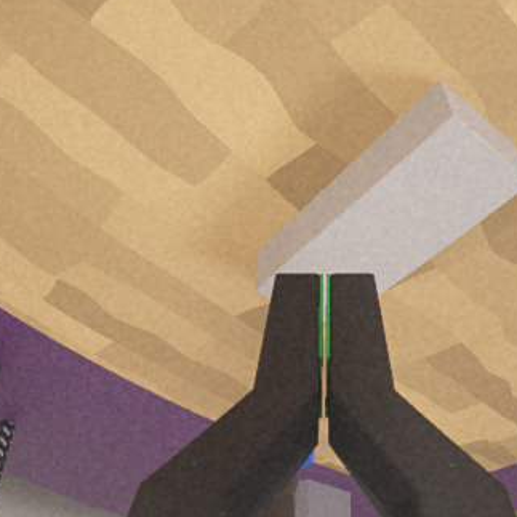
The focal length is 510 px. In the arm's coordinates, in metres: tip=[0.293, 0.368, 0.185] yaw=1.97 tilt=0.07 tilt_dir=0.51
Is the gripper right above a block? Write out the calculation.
Block: at (400, 197)
Spot straight below the gripper: (322, 41)
Gap right in the picture: about 0.035 m
Gap up in the picture: about -0.063 m
Picture right, in the arm's axes = (cos(yaw), sin(yaw)) = (cos(1.97), sin(1.97)) = (-0.389, 0.921)
Picture up, in the arm's axes = (-sin(yaw), cos(yaw)) = (-0.921, -0.389)
Move = gap right * picture right + gap up * picture up = 0.035 * (-0.389, 0.921) + (-0.063) * (-0.921, -0.389) = (0.044, 0.057) m
Target = tip + move = (0.293, 0.368) + (0.044, 0.057) = (0.337, 0.425) m
Distance to move = sqrt(0.044^2 + 0.057^2) = 0.072 m
Lined up (within 0.02 m)? 0.072 >= 0.02, so no
